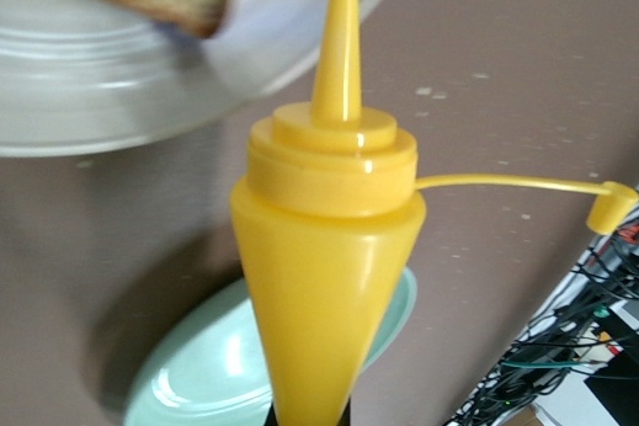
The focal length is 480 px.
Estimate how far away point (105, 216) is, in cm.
18.4
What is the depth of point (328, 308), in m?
0.107
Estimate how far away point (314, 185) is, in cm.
9.8
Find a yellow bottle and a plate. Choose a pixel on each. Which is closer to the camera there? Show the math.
Yellow bottle: at (328, 209), depth ≈ 10.0 cm
Plate: at (60, 73), depth ≈ 12.6 cm
Depths: 10.0 < 12.6
Answer: yellow bottle
